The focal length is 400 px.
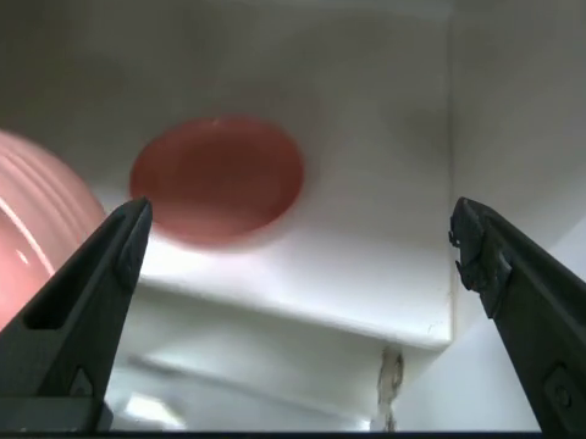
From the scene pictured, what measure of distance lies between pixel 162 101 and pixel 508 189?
0.375 m

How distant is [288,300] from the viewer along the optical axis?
330 mm

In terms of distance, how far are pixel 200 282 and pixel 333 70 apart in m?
0.312

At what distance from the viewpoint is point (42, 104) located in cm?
46.0

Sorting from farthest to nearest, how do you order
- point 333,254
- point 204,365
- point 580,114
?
point 204,365 > point 333,254 > point 580,114

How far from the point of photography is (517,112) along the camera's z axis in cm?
26.9

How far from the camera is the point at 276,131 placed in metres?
0.403

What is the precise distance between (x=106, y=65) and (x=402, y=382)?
0.524m

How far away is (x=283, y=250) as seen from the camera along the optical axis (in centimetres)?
35.4

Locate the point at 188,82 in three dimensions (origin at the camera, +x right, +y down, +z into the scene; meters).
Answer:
(-0.129, -0.168, 0.482)

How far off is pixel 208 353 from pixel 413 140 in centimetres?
40.9

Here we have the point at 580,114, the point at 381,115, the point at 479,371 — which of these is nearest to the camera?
the point at 580,114

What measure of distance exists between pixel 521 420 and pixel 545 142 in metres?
0.149

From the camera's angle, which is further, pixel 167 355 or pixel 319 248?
pixel 167 355

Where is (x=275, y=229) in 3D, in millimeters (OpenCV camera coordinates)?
(-17, 10, 365)

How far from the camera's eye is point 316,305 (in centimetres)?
32.8

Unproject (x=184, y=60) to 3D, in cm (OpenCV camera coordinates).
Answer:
(-14.0, -20.5, 50.5)

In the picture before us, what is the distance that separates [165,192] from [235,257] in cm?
9.5

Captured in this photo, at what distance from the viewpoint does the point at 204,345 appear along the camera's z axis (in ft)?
1.922

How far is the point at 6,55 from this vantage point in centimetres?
51.0

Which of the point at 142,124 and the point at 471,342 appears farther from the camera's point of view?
the point at 142,124

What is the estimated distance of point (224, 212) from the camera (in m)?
0.360

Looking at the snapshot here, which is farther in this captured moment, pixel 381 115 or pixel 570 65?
pixel 381 115
